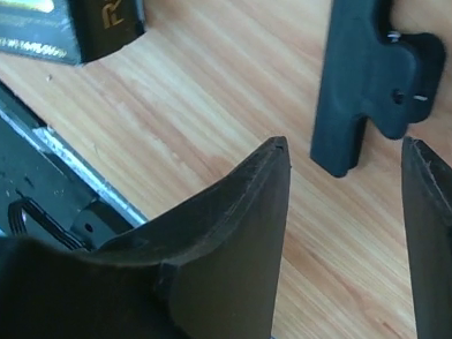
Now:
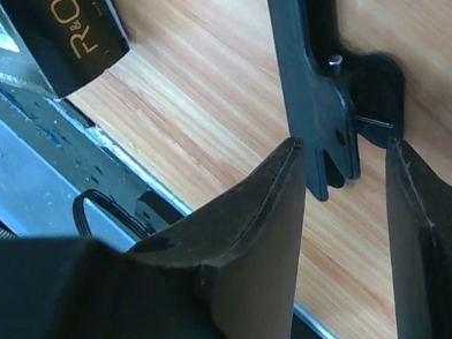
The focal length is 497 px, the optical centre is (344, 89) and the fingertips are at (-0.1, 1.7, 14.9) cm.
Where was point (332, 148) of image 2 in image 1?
[379, 111]
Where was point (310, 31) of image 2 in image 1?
[380, 7]
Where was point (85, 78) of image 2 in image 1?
[96, 55]
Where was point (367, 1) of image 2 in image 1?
out of view
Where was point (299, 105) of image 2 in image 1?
[342, 78]
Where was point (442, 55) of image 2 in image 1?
out of view
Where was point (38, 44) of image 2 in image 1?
[75, 6]
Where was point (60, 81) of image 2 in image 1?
[87, 47]
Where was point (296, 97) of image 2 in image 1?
[341, 71]
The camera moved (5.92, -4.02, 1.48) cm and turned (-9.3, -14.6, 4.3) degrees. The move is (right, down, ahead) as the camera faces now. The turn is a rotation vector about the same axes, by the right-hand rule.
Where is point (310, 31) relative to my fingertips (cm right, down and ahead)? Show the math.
Same point in image 1: (380, 7)
Lens distortion: small
Corrected for the turn = (380, 7) rotated by (9.3, 14.6, -4.3) degrees = (507, -94)
Parallax in x = 507 - 310 = 197 px
Pixels from centre = 507 - 344 = 163 px
Depth = (focal length * move right - pixels from centre * move ahead) / parallax = (497 * 5.92 - 163 * 1.48) / 197 = (2942.24 - 241.24) / 197 = 2701 / 197 = 13.7 cm
Right of the camera = (x - centre x) * depth / focal length = (310 - 344) * 13.7 / 497 = -0.9 cm
Down from the camera = (y - centre y) * depth / focal length = (31 - 89) * 13.7 / 497 = -1.6 cm
Offset = (right, down, depth) - fingertips = (-0.9, -1.6, 13.7) - (-0.1, 1.7, 14.9) = (-0.8, -3.3, -1.2) cm
Is that point where the fingertips would close? no
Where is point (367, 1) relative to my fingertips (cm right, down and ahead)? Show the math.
Same point in image 1: out of view, so can't triangulate
Depth by eye: about 13.4 cm
Right of the camera = (x - centre x) * depth / focal length = (367 - 344) * 13.4 / 497 = 0.6 cm
Down from the camera = (y - centre y) * depth / focal length = (1 - 89) * 13.4 / 497 = -2.4 cm
Offset = (right, down, depth) - fingertips = (0.6, -2.4, 13.4) - (-0.1, 1.7, 14.9) = (0.7, -4.1, -1.5) cm
Is that point where the fingertips would close? no
